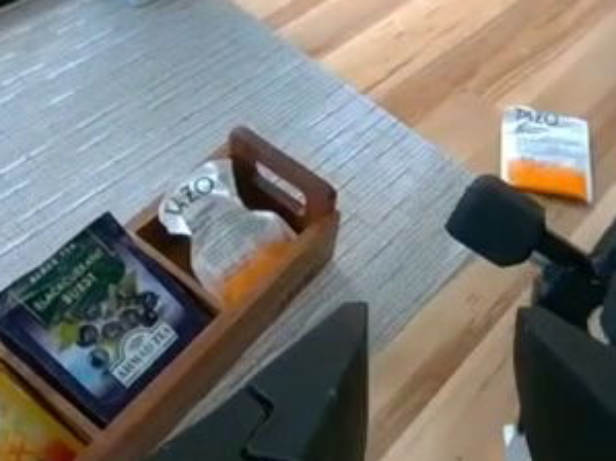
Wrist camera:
From the camera, how far is pixel (124, 151)? Give it in inches. Format: JSON
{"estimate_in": 17.4}
From the camera, how far is pixel (295, 276)? Give it in inches. Format: JSON
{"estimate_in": 14.1}
From the camera, how far is pixel (565, 81)? Give it in inches. Format: JSON
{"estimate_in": 20.2}
From the camera, how far is pixel (174, 357)? Give it in inches. Format: JSON
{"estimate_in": 12.7}
From the camera, how far is pixel (408, 359)? Give it in inches. Format: JSON
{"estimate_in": 14.7}
